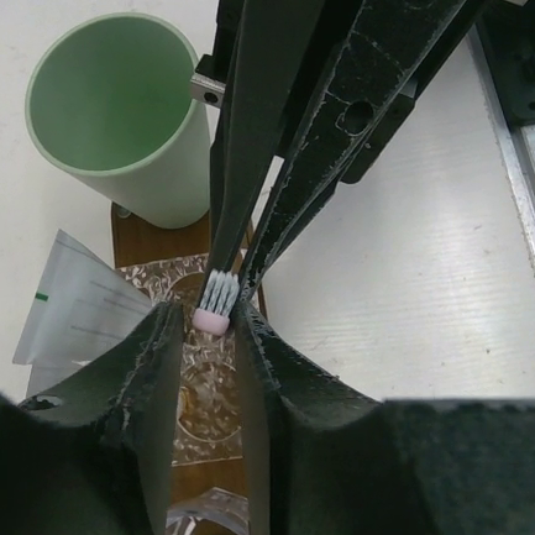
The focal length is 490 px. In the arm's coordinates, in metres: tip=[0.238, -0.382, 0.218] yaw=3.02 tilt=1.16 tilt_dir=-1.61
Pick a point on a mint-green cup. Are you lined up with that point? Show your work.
Mint-green cup: at (115, 119)
Spot straight below the gripper: (206, 315)
Gap right in the picture ≈ -0.077 m
Gap up in the picture ≈ 0.136 m
Picture right, in the arm's axes = (cos(yaw), sin(yaw)) = (cos(3.02), sin(3.02)) = (-0.993, 0.121)
Picture up, in the arm's axes = (-sin(yaw), cos(yaw)) = (-0.121, -0.993)
Move = gap right × picture right + gap up × picture up = -0.077 × (-0.993, 0.121) + 0.136 × (-0.121, -0.993) = (0.060, -0.144) m
Target = tip + move = (0.238, -0.382) + (0.060, -0.144) = (0.298, -0.526) m
Distance to move = √(0.060² + (-0.144)²) = 0.156 m
Lined up (within 0.02 m)? 0.156 ≥ 0.02, so no
